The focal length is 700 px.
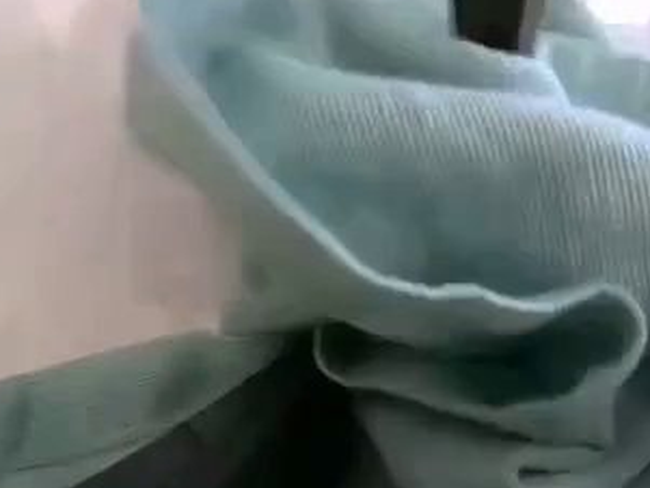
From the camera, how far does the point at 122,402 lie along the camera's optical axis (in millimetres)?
111

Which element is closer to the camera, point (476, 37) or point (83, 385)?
point (476, 37)

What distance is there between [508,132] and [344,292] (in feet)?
0.077

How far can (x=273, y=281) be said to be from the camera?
8.1cm

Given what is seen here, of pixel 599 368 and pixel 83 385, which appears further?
pixel 83 385

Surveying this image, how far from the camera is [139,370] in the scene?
0.366 feet

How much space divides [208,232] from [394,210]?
0.078m

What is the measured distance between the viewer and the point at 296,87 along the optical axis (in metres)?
0.074

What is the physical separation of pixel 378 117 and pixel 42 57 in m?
0.131

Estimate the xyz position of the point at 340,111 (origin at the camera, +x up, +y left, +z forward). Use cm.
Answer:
(1.4, -0.2, 7.3)

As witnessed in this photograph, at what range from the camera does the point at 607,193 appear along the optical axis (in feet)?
0.219

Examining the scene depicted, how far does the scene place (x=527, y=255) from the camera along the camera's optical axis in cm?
7.1

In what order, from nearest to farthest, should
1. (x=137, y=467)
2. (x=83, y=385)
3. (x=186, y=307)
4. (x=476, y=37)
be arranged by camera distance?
(x=137, y=467)
(x=476, y=37)
(x=83, y=385)
(x=186, y=307)

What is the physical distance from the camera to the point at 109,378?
11.3cm

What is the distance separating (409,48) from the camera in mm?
81

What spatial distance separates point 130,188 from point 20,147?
1.15 inches

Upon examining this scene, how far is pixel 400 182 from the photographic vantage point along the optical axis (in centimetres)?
7.2

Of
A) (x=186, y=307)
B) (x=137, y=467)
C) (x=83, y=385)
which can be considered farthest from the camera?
(x=186, y=307)

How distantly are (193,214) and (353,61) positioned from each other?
7.3cm

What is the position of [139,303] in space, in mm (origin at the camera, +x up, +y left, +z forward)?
(-11, 35, 139)

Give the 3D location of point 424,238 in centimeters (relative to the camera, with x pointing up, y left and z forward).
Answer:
(0.1, -1.1, 7.4)

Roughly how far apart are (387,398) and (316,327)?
12 mm

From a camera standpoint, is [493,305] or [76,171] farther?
[76,171]
